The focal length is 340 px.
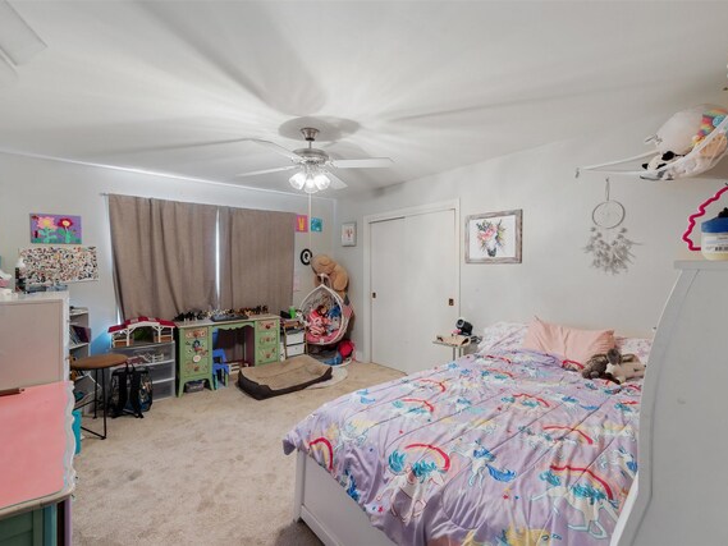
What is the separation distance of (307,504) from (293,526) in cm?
15

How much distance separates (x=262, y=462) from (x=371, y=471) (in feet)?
4.33

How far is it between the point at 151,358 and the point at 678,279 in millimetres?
3988

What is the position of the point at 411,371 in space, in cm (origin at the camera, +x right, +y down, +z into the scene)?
(59, 121, 417)

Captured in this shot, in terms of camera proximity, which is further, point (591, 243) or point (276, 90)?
point (591, 243)

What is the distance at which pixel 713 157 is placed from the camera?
155cm

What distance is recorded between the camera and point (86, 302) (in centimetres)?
352

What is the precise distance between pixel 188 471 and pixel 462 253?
290 centimetres

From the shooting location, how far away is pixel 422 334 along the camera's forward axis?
3.99m

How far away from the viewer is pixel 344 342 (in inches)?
193

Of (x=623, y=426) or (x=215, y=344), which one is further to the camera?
(x=215, y=344)

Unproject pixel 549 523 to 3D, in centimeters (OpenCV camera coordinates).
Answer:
(55, 74, 99)

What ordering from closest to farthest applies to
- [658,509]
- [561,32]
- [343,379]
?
[658,509] < [561,32] < [343,379]

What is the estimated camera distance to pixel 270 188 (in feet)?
14.9

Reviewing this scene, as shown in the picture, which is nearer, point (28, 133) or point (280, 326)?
point (28, 133)

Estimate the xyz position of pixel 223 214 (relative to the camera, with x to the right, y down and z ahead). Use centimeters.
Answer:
(-170, -71, 426)

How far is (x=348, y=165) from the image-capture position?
2.50 m

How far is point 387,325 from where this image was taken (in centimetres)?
446

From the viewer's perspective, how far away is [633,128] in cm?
235

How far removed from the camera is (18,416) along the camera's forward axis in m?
1.43

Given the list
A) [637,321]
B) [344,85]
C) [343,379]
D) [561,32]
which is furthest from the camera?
[343,379]

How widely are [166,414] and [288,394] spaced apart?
1.06 metres

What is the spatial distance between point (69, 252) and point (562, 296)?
4519 millimetres
